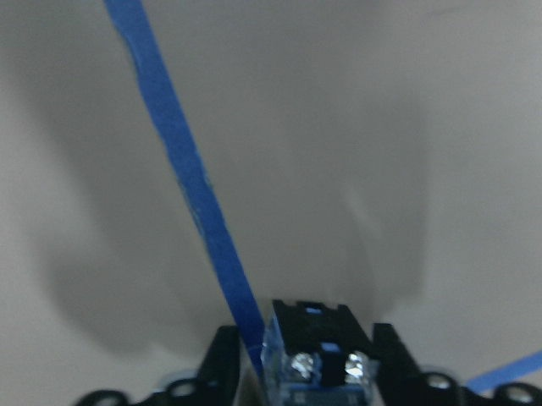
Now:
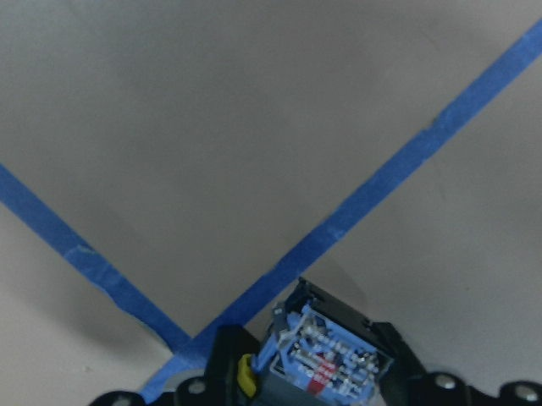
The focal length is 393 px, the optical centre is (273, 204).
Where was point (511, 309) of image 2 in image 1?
out of view
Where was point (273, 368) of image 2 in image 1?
on the gripper
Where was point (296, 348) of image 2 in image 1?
moved
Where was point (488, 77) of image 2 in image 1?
out of view
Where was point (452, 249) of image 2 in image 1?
out of view
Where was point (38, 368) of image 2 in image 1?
out of view
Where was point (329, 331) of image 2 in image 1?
moved
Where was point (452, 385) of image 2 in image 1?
on the gripper
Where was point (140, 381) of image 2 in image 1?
out of view
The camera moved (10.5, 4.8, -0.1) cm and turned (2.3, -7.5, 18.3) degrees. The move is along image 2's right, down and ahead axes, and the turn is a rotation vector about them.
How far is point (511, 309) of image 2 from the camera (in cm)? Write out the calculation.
Match in image 1: out of view, so can't triangulate
Depth ≈ 17.2 cm
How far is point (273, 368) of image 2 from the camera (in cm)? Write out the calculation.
Match in image 1: it moves with the camera, so can't triangulate
Depth ≈ 12.6 cm
